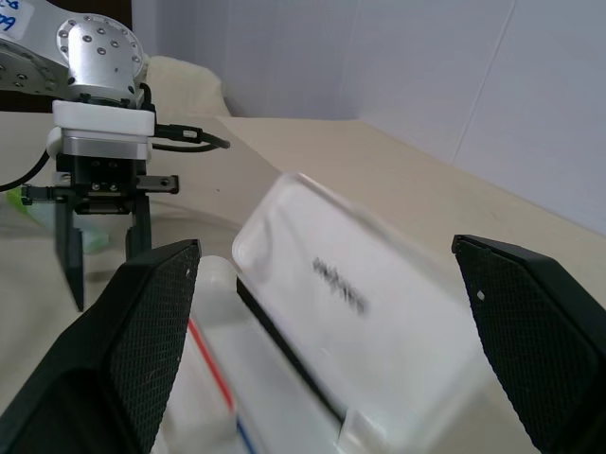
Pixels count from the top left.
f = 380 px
The point at x=374, y=136 lies at roughly 0.830m from the camera.
The point at x=383, y=404 lies at roughly 0.211m from the camera.
The point at x=359, y=255 lies at roughly 0.252m from the camera.
The point at x=357, y=220 lies at roughly 0.260m from the camera.
